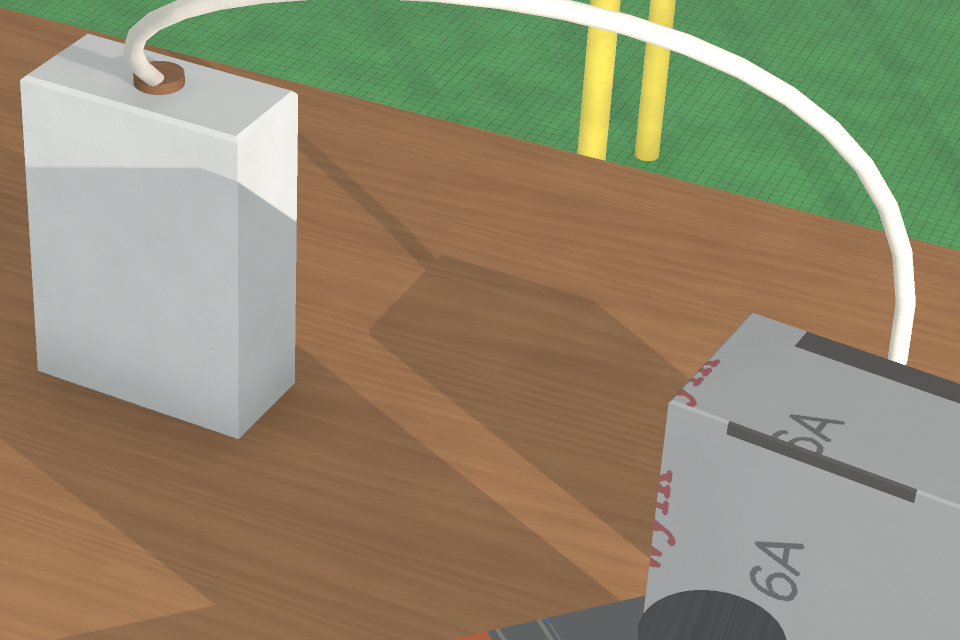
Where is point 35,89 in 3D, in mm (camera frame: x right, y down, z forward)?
(-188, -97, 984)

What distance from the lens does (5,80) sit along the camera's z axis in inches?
51.34

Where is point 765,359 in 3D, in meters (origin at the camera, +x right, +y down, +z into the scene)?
(0.088, 0.012, 0.718)

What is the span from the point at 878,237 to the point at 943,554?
1.823 ft

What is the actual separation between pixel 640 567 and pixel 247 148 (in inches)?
9.40

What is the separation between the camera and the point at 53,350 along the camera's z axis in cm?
105.6

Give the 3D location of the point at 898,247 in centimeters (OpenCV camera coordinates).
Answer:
(15.8, -2.7, 88.0)

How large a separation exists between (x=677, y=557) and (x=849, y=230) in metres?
0.522

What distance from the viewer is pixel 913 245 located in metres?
1.206

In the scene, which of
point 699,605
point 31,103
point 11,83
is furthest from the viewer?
point 11,83

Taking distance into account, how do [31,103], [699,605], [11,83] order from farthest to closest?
1. [11,83]
2. [31,103]
3. [699,605]

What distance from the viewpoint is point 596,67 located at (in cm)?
221.6

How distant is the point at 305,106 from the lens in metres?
1.297

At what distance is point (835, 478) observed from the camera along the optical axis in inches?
26.72

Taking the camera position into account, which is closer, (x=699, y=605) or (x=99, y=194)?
(x=699, y=605)

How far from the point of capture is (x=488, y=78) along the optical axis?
9.330 feet

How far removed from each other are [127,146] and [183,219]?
3.8cm

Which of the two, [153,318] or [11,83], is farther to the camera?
[11,83]

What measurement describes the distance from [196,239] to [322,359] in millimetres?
126

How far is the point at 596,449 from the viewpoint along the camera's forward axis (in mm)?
1042

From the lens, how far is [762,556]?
0.706m

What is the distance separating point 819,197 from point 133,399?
66.64 inches

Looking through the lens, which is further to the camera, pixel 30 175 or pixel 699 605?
pixel 30 175
